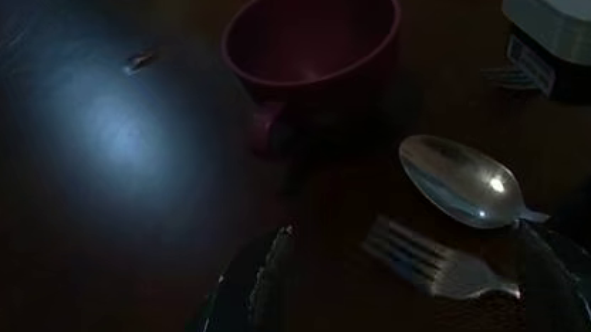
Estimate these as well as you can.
<question>what length is the fork at (439,270)
Reply in plain English.</question>
<answer>I'd put the fork at (439,270) at 60 millimetres.</answer>
<question>Could you estimate how far the fork at (439,270) is from the camera? Reply in plain English.</question>
<answer>Its depth is about 248 millimetres.</answer>
